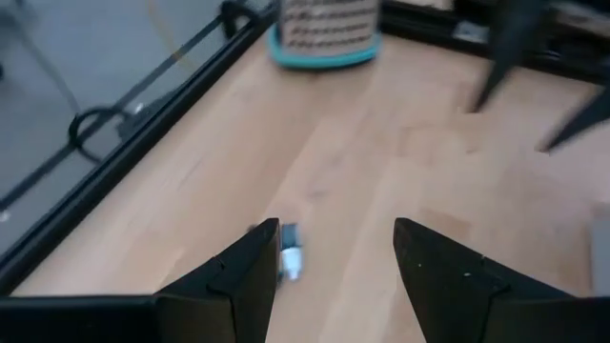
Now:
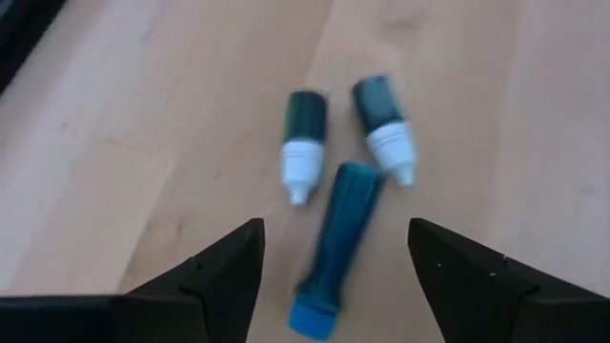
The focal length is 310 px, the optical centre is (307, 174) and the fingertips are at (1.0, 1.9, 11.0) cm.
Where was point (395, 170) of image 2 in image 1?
[288, 270]
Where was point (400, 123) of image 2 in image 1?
[295, 248]
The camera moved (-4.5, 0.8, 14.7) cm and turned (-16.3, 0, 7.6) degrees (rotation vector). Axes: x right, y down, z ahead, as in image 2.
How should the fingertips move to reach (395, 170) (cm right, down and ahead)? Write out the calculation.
Same point in image 1: (288, 270)
Lens distortion: small
Corrected for the turn = (288, 270) rotated by (16.3, 0, -7.6) degrees = (295, 181)
Disparity in x = 295 - 395 = -100 px
Pixels from centre = 295 - 307 = -12 px
Depth = (focal length · move right - pixels from centre · move ahead) / disparity = (310 · (-4.5) - (-12) · 14.7) / (-100) = (-1395 - (-176.4)) / (-100) = -1218.6 / (-100) = 12.2 cm
Right of the camera = (x - centre x) · depth / focal length = (395 - 307) · 12.2 / 310 = 3.5 cm
Down from the camera = (y - centre y) · depth / focal length = (170 - 174) · 12.2 / 310 = -0.2 cm
From the fingertips = (right, down, depth) - fingertips = (3.5, -0.2, 12.2) - (1.0, 1.9, 11.0) = (2.5, -2.1, 1.2) cm
If I closed now, would that point be between the fingertips? no
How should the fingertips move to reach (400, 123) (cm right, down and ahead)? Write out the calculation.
Same point in image 1: (295, 248)
Lens distortion: small
Corrected for the turn = (295, 248) rotated by (16.3, 0, -7.6) degrees = (299, 160)
Disparity in x = 299 - 400 = -101 px
Pixels from centre = 299 - 307 = -8 px
Depth = (focal length · move right - pixels from centre · move ahead) / disparity = (310 · (-4.5) - (-8) · 14.7) / (-101) = (-1395 - (-117.6)) / (-101) = -1277.4 / (-101) = 12.6 cm
Right of the camera = (x - centre x) · depth / focal length = (400 - 307) · 12.6 / 310 = 3.8 cm
Down from the camera = (y - centre y) · depth / focal length = (123 - 174) · 12.6 / 310 = -2.1 cm
From the fingertips = (right, down, depth) - fingertips = (3.8, -2.1, 12.6) - (1.0, 1.9, 11.0) = (2.8, -4.0, 1.6) cm
If I closed now, would that point be between the fingertips? no
